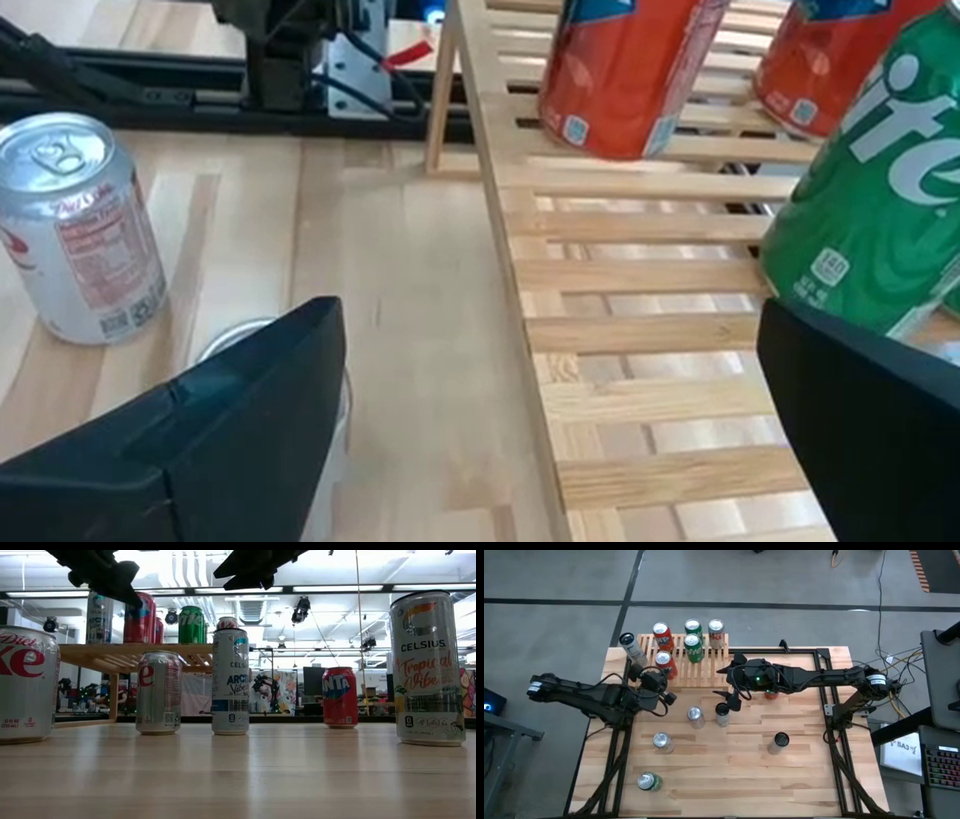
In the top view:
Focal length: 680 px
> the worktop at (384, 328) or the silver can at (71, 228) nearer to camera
the silver can
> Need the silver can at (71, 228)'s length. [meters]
about 0.129 m
